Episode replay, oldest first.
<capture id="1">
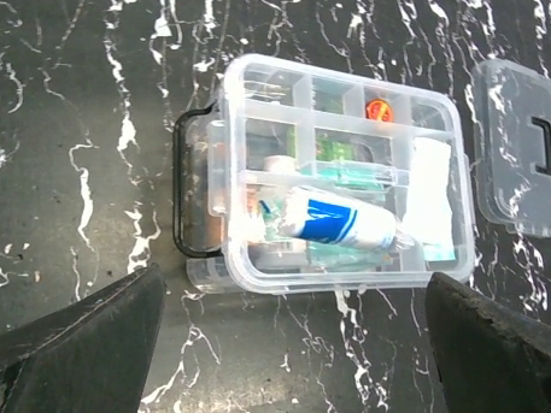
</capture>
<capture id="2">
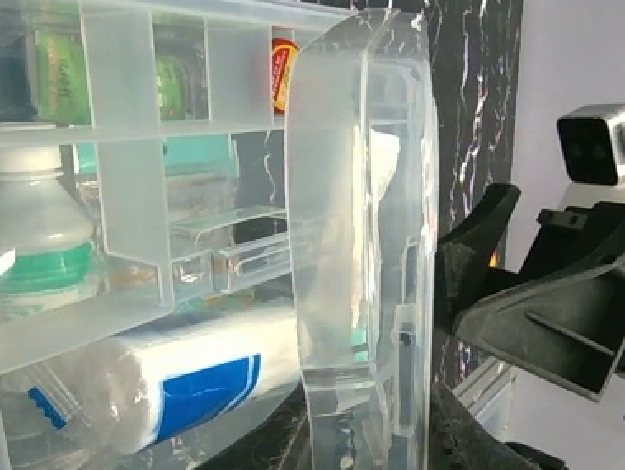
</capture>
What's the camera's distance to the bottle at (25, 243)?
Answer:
The estimated depth of the bottle at (25, 243) from the camera is 15.2 centimetres.
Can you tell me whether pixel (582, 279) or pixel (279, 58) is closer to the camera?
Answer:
Of pixel (582, 279) and pixel (279, 58), the camera is closer to pixel (279, 58).
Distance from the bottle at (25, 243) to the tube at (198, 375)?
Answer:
The tube at (198, 375) and the bottle at (25, 243) are 6.5 centimetres apart.
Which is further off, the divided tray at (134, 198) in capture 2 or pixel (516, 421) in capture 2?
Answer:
Of the divided tray at (134, 198) in capture 2 and pixel (516, 421) in capture 2, the one with the larger depth is pixel (516, 421) in capture 2.
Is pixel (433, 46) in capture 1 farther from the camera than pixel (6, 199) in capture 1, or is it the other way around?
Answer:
As for pixel (433, 46) in capture 1 and pixel (6, 199) in capture 1, the farther away is pixel (433, 46) in capture 1.
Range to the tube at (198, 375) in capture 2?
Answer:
The camera's distance to the tube at (198, 375) in capture 2 comes out to 19.4 centimetres.
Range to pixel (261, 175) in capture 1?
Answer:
The range from the camera to pixel (261, 175) in capture 1 is 30.8 centimetres.
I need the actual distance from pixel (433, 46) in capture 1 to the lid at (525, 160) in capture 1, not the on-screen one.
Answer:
The lid at (525, 160) in capture 1 lies at a distance from pixel (433, 46) in capture 1 of about 19.9 centimetres.
